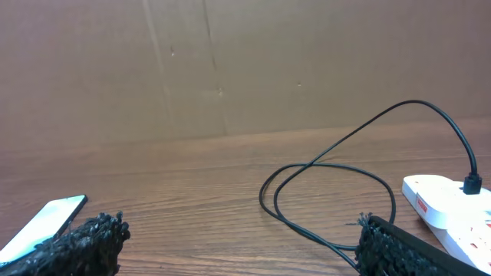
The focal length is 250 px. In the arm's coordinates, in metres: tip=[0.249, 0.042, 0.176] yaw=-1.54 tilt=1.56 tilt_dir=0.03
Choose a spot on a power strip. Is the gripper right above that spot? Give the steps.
Power strip: at (454, 211)
Spot straight below the gripper: below the image
Error right in the image: about 0.201 m
Error up in the image: about 0.129 m
Image right, in the arm's axes = (cos(yaw), sin(yaw)) = (cos(-1.54), sin(-1.54)) = (0.031, -1.000)
Image up, in the arm's axes = (-sin(yaw), cos(yaw)) = (1.000, 0.031)
Move = error right * image right + error up * image up = 0.201 * (0.031, -1.000) + 0.129 * (1.000, 0.031) = (0.135, -0.197) m
Goal = tip + move = (0.249, 0.042) + (0.135, -0.197) = (0.384, -0.155) m
Length of the move = sqrt(0.135^2 + (-0.197)^2) = 0.239 m
Lined up (within 0.02 m)? 0.239 >= 0.02, so no
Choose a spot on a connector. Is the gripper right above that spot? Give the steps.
Connector: at (472, 181)
Spot straight below the gripper: below the image
Error right in the image: about 0.228 m
Error up in the image: about 0.146 m
Image right, in the arm's axes = (cos(yaw), sin(yaw)) = (cos(-1.54), sin(-1.54)) = (0.031, -1.000)
Image up, in the arm's axes = (-sin(yaw), cos(yaw)) = (1.000, 0.031)
Move = error right * image right + error up * image up = 0.228 * (0.031, -1.000) + 0.146 * (1.000, 0.031) = (0.153, -0.223) m
Goal = tip + move = (0.249, 0.042) + (0.153, -0.223) = (0.402, -0.181) m
Length of the move = sqrt(0.153^2 + (-0.223)^2) = 0.270 m
Lined up (within 0.02 m)? 0.270 >= 0.02, so no
